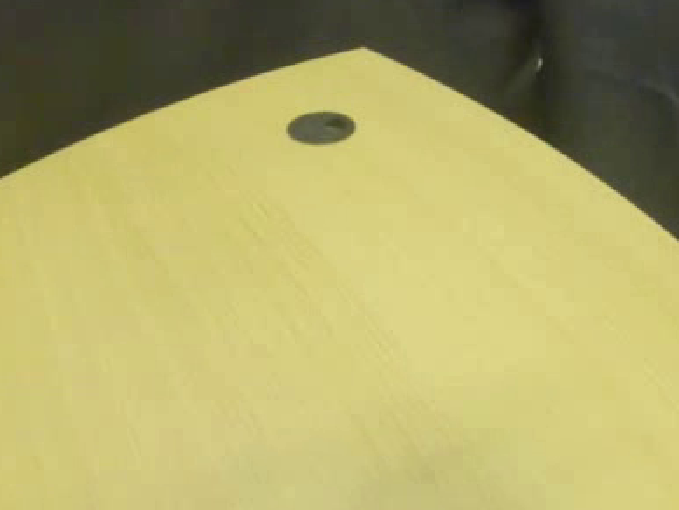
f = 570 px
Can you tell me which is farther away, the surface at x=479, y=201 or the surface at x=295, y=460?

The surface at x=479, y=201.

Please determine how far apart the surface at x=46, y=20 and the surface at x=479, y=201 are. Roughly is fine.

~42 centimetres.

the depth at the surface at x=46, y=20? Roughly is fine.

~45 centimetres.

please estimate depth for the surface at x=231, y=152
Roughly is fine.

~48 centimetres.

